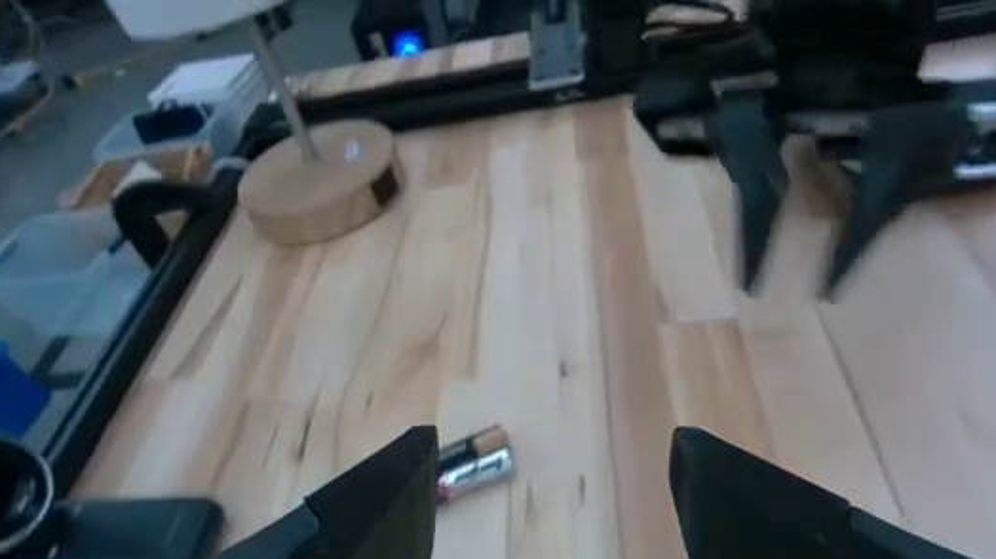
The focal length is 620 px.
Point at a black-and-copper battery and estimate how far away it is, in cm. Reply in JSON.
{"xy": [478, 459], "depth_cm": 31.4}
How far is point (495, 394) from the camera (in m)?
0.36
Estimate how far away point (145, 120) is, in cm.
239.7
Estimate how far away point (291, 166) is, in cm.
52.9
